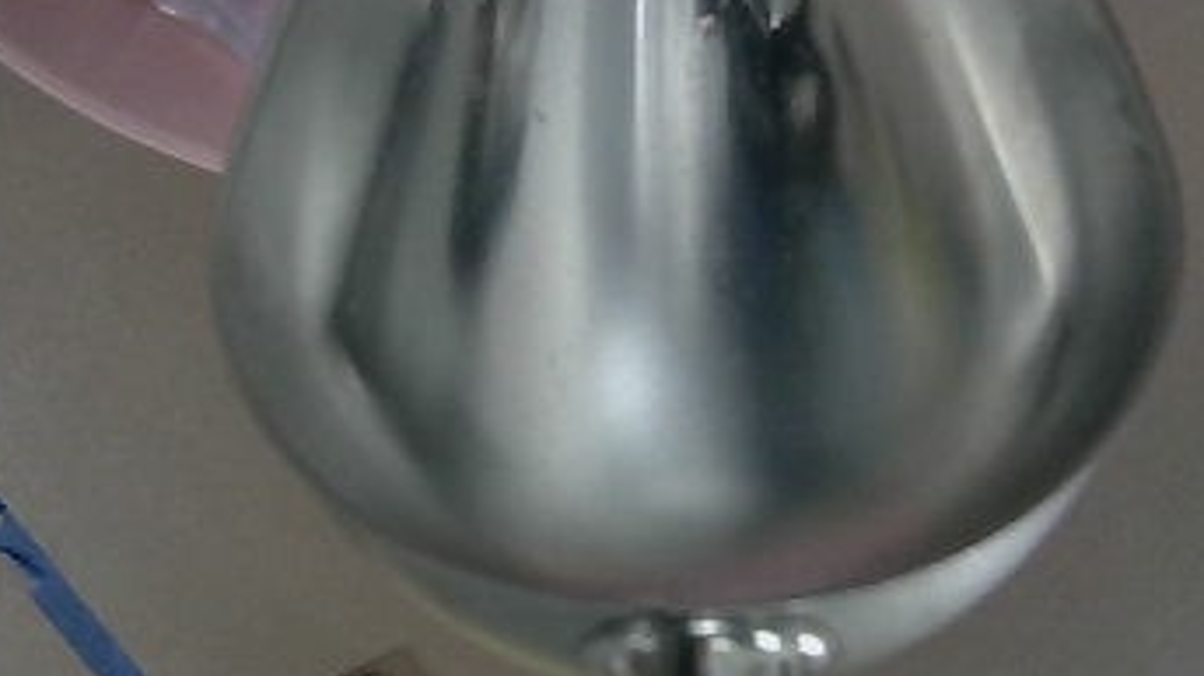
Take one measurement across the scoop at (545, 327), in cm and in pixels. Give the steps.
Real size ≈ 7.3 cm
Edge pixels: (225, 207), (1054, 519)
Apparent size = sqrt((1054 - 225)^2 + (519 - 207)^2) = 886 px
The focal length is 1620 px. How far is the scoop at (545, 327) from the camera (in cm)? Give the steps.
Distance from the camera = focal length * real size / apparent size = 1620 * 7.3 / 886 = 13.3 cm
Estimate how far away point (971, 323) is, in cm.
12.8
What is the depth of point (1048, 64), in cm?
13.5
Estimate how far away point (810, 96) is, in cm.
13.1
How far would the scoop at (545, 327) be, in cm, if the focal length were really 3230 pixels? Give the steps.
Distance from the camera = focal length * real size / apparent size = 3230 * 7.3 / 886 = 26.6 cm
